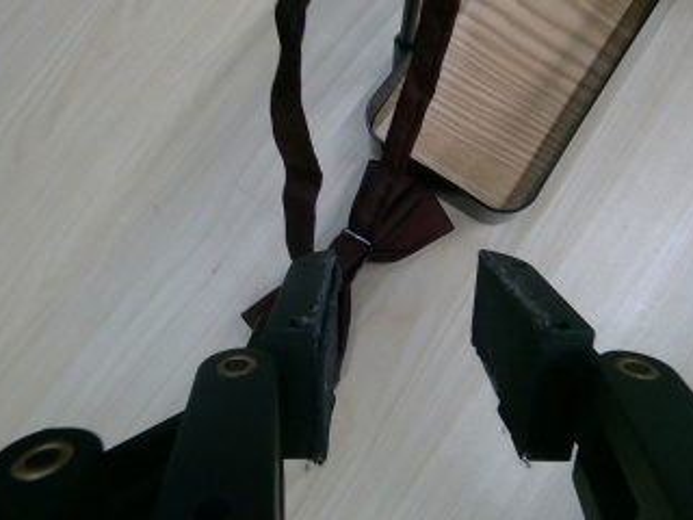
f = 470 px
(1) Range to the spot at pixel (475, 139)?
Solution: 260 mm
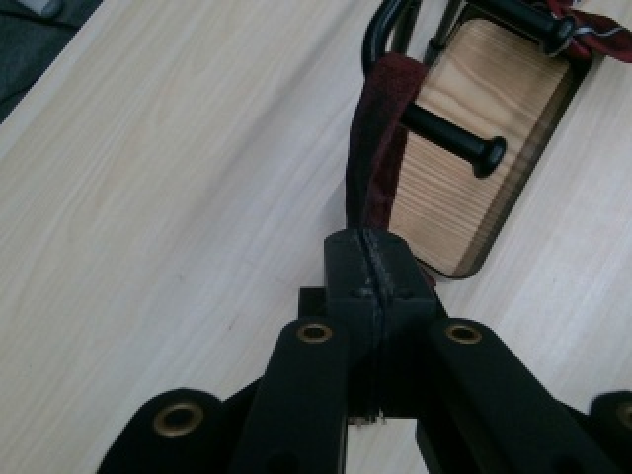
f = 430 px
(2) Range to the spot at pixel (18, 372)?
Solution: 313 mm
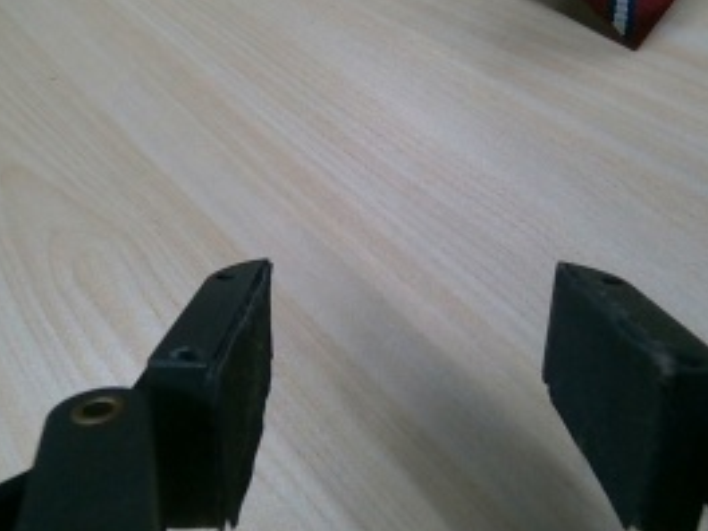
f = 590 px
(3) Range to the spot at pixel (623, 46)?
Solution: 156 mm
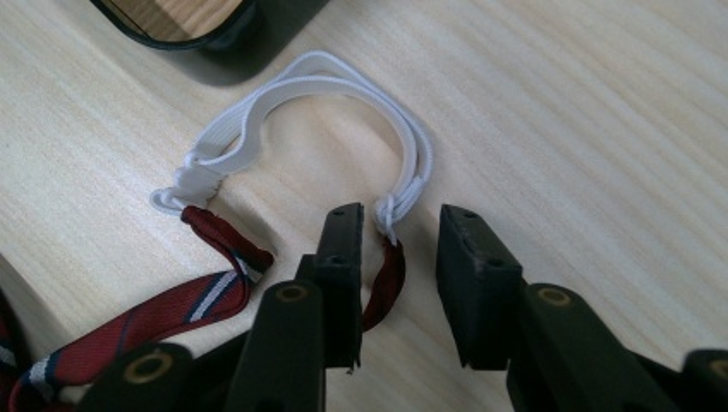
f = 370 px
(4) Range to the spot at pixel (174, 182)?
Solution: 116 mm
